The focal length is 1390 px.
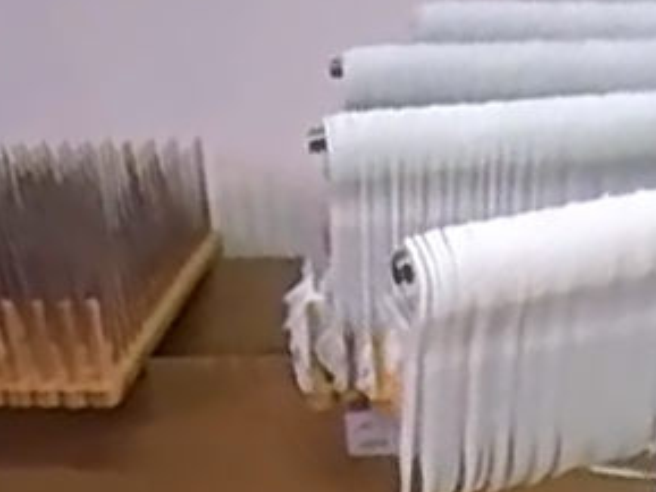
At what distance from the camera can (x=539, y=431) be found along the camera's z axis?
33.4 centimetres

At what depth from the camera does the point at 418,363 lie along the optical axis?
1.030ft

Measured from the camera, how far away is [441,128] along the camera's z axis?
0.406 metres

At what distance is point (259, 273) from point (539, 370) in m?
1.454

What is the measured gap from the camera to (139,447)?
1.479 metres

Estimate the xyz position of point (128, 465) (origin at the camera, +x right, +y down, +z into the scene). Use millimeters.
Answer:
(-214, 236, 1495)

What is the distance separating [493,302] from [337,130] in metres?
0.107

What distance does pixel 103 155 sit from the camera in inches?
68.49

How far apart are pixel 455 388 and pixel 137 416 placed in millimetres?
1164

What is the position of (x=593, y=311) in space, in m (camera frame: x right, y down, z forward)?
(0.062, 0.015, 0.321)

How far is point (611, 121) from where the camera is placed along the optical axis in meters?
0.409

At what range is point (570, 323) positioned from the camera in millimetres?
321

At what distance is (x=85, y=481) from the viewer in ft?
4.961

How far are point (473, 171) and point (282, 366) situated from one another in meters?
1.001

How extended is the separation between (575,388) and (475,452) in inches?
1.13

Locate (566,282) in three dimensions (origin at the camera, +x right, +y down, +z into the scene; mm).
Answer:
(54, 8, 314)

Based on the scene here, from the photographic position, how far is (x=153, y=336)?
1.519 m

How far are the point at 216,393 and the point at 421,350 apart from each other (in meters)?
1.131
